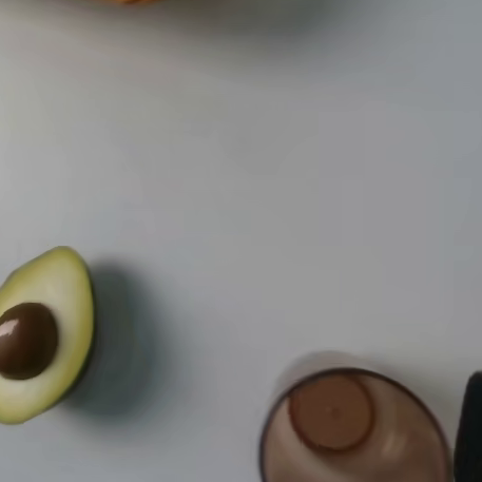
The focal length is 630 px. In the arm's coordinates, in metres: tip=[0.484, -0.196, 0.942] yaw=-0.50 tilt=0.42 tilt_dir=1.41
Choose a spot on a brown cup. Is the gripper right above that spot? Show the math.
Brown cup: at (344, 423)
Spot straight below the gripper: (251, 291)
Error right in the picture ≈ 0.037 m
Error up in the picture ≈ -0.039 m
Picture right, in the arm's axes = (cos(yaw), sin(yaw)) = (cos(-0.50), sin(-0.50)) = (0.878, -0.479)
Picture up, in the arm's axes = (-sin(yaw), cos(yaw)) = (0.479, 0.878)
Move = error right × picture right + error up × picture up = 0.037 × (0.878, -0.479) + (-0.039) × (0.479, 0.878) = (0.014, -0.052) m
Goal = tip + move = (0.484, -0.196) + (0.014, -0.052) = (0.498, -0.248) m
Distance to move = √(0.014² + (-0.052)²) = 0.054 m
Lined up (within 0.02 m)? 0.054 ≥ 0.02, so no
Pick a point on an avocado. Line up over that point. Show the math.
Avocado: at (34, 329)
Spot straight below the gripper: (251, 291)
Error right in the picture ≈ -0.101 m
Error up in the picture ≈ -0.014 m
Picture right, in the arm's axes = (cos(yaw), sin(yaw)) = (cos(-0.50), sin(-0.50)) = (0.878, -0.479)
Picture up, in the arm's axes = (-sin(yaw), cos(yaw)) = (0.479, 0.878)
Move = error right × picture right + error up × picture up = -0.101 × (0.878, -0.479) + (-0.014) × (0.479, 0.878) = (-0.095, 0.036) m
Goal = tip + move = (0.484, -0.196) + (-0.095, 0.036) = (0.389, -0.160) m
Distance to move = √((-0.095)² + 0.036²) = 0.102 m
Already lined up (within 0.02 m)? 0.102 ≥ 0.02, so no
